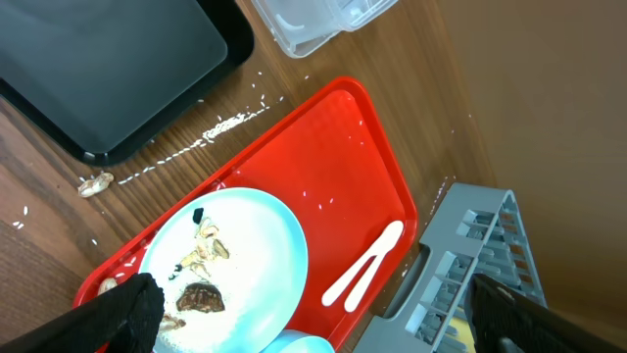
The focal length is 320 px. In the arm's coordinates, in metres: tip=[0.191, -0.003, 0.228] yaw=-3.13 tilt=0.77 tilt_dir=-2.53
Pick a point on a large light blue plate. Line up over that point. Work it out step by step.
Large light blue plate: pixel (256, 221)
Going straight down, the gripper lands at: (144, 202)
Offset right in the picture ≈ 0.108 m
Offset up in the picture ≈ -0.028 m
Picture right, in the arm's axes = (cos(yaw), sin(yaw)) = (cos(-3.13), sin(-3.13)) = (-1.000, -0.012)
Picture up, in the arm's axes = (-sin(yaw), cos(yaw)) = (0.012, -1.000)
Move = offset right · picture right + offset up · picture up = 0.108 · (-1.000, -0.012) + (-0.028) · (0.012, -1.000) = (-0.108, 0.027) m
Goal = tip + move = (0.191, -0.003) + (-0.108, 0.027) = (0.083, 0.024) m
Distance to move = √((-0.108)² + 0.027²) = 0.111 m
Lined up already (within 0.02 m)? 0.111 ≥ 0.02, so no
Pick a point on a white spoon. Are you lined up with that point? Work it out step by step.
White spoon: pixel (384, 243)
Going straight down, the gripper lands at: (144, 202)
Offset right in the picture ≈ 0.326 m
Offset up in the picture ≈ -0.087 m
Picture right, in the arm's axes = (cos(yaw), sin(yaw)) = (cos(-3.13), sin(-3.13)) = (-1.000, -0.012)
Picture up, in the arm's axes = (-sin(yaw), cos(yaw)) = (0.012, -1.000)
Move = offset right · picture right + offset up · picture up = 0.326 · (-1.000, -0.012) + (-0.087) · (0.012, -1.000) = (-0.327, 0.083) m
Goal = tip + move = (0.191, -0.003) + (-0.327, 0.083) = (-0.136, 0.080) m
Distance to move = √((-0.327)² + 0.083²) = 0.337 m
Lined up (within 0.02 m)? 0.337 ≥ 0.02, so no
